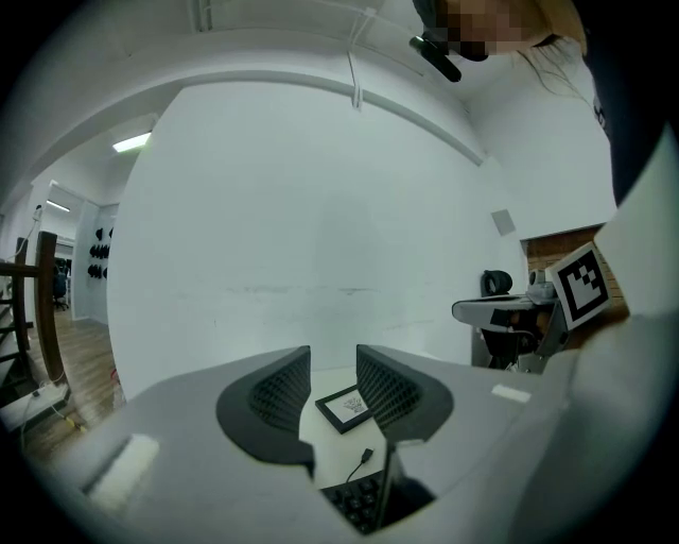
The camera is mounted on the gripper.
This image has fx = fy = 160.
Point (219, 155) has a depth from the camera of 44.6 cm.
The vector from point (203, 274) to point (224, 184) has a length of 31.8 cm.
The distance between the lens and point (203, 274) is 42.6 cm.
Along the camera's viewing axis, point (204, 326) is 41.5 cm out.
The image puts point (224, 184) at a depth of 45.5 cm.
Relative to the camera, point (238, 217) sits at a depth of 46.9 cm.
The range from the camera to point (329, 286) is 54.9 cm.
